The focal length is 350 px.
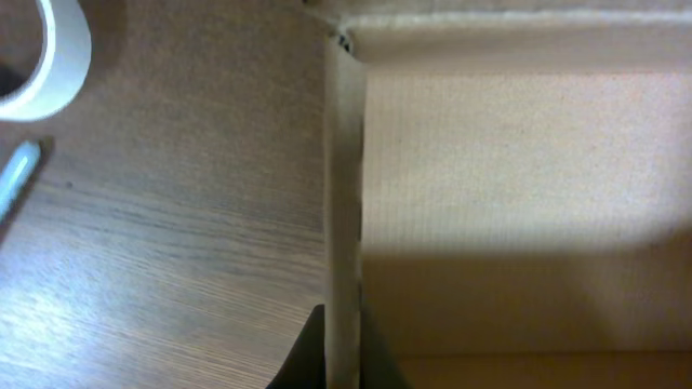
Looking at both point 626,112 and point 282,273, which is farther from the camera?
point 282,273

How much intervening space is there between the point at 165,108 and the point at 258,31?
7.1 centimetres

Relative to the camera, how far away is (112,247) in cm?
21.7

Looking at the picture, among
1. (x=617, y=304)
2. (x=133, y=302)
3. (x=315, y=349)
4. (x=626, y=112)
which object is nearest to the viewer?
(x=315, y=349)

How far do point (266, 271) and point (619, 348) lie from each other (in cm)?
20.3

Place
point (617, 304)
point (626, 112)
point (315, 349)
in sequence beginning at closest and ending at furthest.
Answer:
point (315, 349) → point (626, 112) → point (617, 304)

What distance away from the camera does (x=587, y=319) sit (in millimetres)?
188

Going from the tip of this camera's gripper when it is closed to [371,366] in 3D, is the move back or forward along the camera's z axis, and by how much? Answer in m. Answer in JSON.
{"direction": "back", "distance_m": 0.034}

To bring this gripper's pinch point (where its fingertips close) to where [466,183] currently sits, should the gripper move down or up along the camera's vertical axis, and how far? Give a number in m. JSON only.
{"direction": "up", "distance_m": 0.040}

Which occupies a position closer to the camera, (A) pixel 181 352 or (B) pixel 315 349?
(B) pixel 315 349

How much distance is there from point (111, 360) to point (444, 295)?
21.6 cm

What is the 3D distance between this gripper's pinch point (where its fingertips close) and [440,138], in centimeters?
10.4

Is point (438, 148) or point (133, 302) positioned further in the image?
point (133, 302)

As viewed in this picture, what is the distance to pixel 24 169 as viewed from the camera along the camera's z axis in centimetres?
20.7

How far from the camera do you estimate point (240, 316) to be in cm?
22.2

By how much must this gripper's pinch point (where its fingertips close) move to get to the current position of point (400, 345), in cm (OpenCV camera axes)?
(3.0, 4.5, 8.8)

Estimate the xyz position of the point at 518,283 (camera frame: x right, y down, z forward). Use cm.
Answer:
(9.4, 4.8, 18.7)

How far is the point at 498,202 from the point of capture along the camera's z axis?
177mm

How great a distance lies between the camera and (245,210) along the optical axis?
0.700ft

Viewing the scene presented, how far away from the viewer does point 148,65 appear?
0.204 metres

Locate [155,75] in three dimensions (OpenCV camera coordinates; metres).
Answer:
(-0.110, -0.069, 0.205)

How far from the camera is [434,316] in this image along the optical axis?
0.607 feet

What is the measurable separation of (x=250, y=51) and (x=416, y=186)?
123 mm

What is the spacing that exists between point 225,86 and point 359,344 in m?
0.179

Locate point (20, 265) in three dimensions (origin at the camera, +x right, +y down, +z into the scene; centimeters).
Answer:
(-20.4, 4.6, 22.0)

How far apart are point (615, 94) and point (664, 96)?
2.3 centimetres

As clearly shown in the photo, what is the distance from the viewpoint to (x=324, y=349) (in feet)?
0.223
